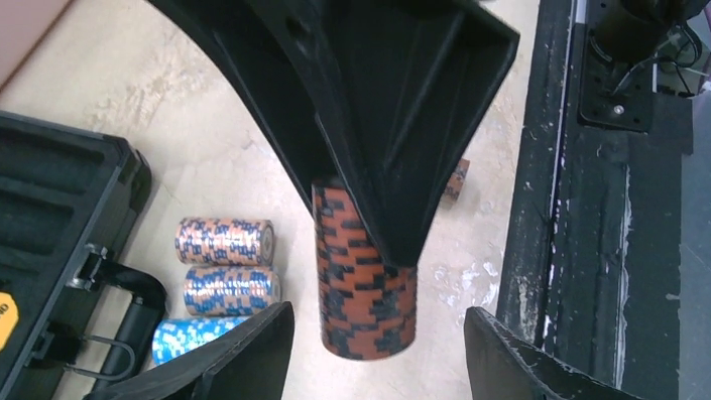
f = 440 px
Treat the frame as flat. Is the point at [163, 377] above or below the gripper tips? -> below
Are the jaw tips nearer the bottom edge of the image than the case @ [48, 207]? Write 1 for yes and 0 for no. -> 1
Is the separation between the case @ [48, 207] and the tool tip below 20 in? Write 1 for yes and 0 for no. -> 1
